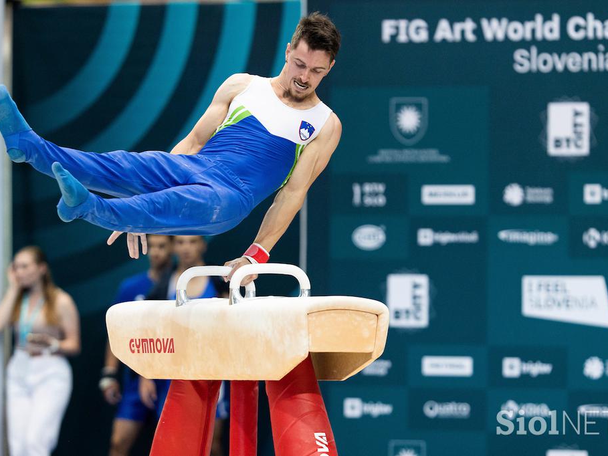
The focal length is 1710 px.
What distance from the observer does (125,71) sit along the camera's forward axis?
13.7 m

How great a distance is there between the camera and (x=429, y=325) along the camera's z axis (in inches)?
490

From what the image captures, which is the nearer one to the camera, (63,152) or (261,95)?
(63,152)

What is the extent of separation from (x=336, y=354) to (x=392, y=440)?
5.91 meters

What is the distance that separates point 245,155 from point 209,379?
967 mm

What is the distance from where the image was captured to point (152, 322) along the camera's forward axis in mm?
6258

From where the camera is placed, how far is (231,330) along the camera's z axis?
595 centimetres

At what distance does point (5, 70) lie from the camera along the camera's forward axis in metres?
13.6

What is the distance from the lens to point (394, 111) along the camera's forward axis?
12594 mm

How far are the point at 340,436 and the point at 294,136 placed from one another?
5.89m

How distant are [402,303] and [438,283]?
0.30m

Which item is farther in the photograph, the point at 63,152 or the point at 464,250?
the point at 464,250

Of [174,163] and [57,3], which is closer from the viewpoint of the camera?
[174,163]

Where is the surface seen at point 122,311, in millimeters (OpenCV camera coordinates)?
(-682, 316, 6422)

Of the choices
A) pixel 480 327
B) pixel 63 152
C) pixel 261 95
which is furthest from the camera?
pixel 480 327

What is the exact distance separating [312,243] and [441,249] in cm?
95

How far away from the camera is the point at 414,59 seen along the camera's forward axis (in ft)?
41.4

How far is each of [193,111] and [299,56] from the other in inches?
276

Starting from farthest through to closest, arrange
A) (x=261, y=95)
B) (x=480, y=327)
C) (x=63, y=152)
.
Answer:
1. (x=480, y=327)
2. (x=261, y=95)
3. (x=63, y=152)

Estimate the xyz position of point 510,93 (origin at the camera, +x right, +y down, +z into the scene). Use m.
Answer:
(1.51, -0.98, 12.48)

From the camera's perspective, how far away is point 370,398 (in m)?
12.5

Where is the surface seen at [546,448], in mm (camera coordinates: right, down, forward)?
(1727, 1573, 12141)

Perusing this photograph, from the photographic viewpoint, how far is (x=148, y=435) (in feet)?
44.8
